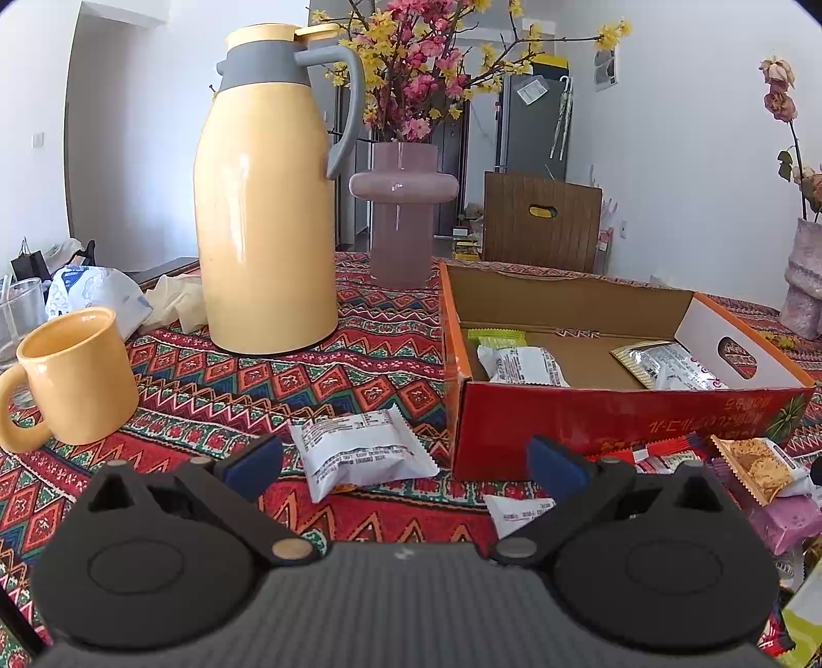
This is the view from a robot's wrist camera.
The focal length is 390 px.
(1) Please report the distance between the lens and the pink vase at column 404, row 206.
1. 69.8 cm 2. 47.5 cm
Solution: 2
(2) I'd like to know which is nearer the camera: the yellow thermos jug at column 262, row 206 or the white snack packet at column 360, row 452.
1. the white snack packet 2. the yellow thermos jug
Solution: 1
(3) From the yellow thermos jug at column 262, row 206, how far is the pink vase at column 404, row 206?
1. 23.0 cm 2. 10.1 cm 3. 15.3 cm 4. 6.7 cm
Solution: 1
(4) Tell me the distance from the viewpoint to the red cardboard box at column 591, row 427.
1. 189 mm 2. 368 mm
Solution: 1
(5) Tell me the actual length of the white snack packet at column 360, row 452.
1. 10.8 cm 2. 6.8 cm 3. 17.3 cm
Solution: 2
